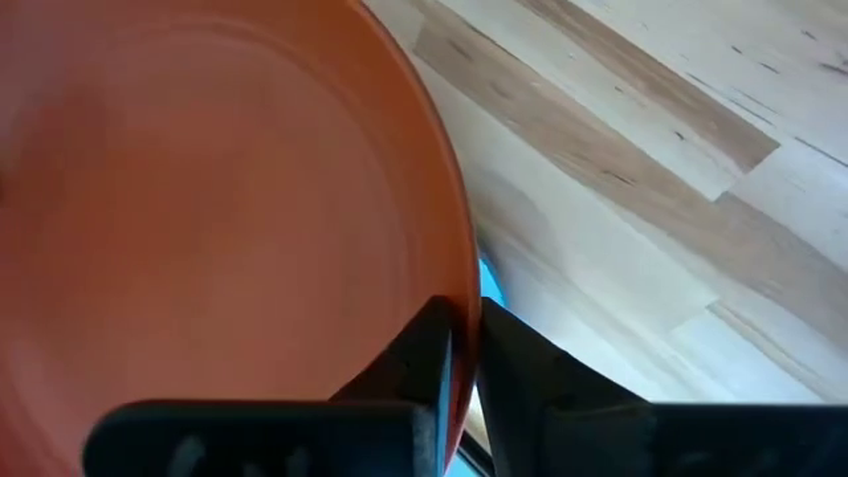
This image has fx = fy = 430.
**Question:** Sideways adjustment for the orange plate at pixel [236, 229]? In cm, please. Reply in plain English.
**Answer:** Seen from the wrist camera, the orange plate is offset from the fingertips by 6.7 cm left.

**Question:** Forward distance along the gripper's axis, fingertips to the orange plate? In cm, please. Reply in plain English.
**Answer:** Depth-wise, along the approach, the orange plate lies in front of the fingers by 2.5 cm.

